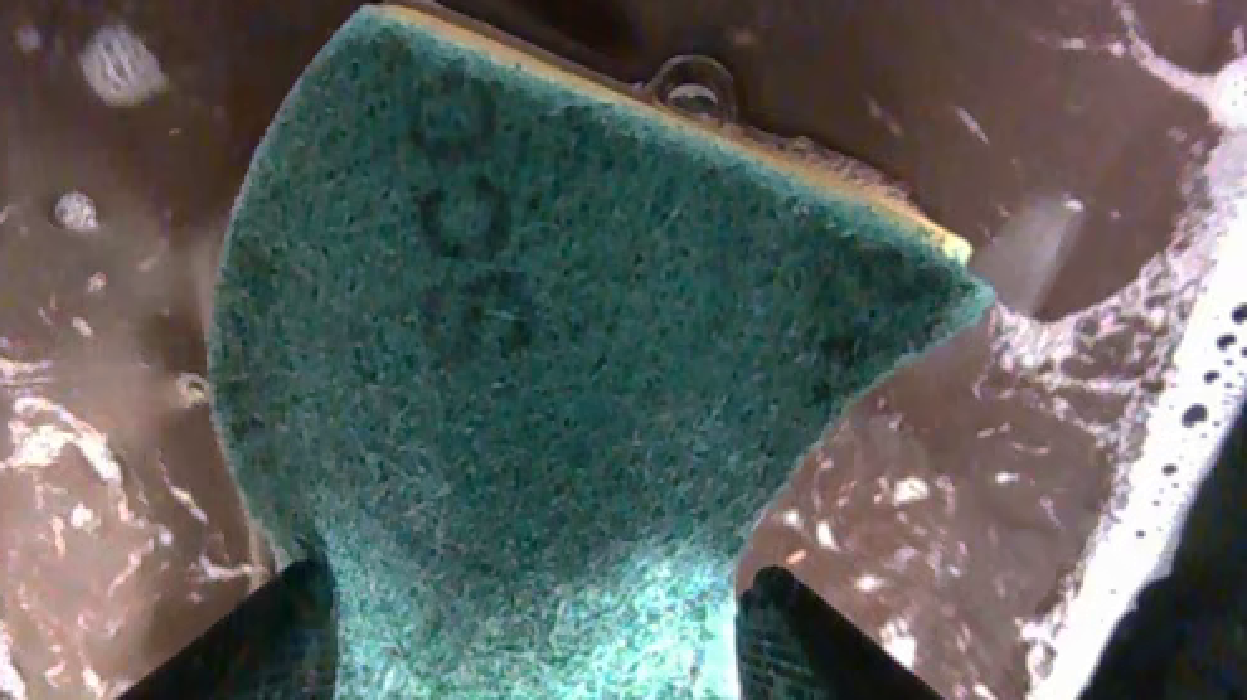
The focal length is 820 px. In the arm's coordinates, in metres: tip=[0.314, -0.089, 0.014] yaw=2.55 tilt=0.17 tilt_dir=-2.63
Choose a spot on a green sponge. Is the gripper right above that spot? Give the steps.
Green sponge: pixel (563, 308)
Spot straight below the gripper: (531, 608)
Gap right in the image ≈ 0.002 m
Gap up in the image ≈ 0.039 m
Image right, in the arm's axes = (cos(yaw), sin(yaw)) = (cos(2.55), sin(2.55)) = (-0.830, 0.558)
Image up, in the arm's axes = (-sin(yaw), cos(yaw)) = (-0.558, -0.830)
Move = gap right · image right + gap up · image up = 0.002 · (-0.830, 0.558) + 0.039 · (-0.558, -0.830) = (-0.023, -0.031) m
Target = tip + move = (0.314, -0.089) + (-0.023, -0.031) = (0.291, -0.120) m
Length of the move = √((-0.023)² + (-0.031)²) = 0.039 m
Lined up (within 0.02 m)? 0.039 ≥ 0.02, so no
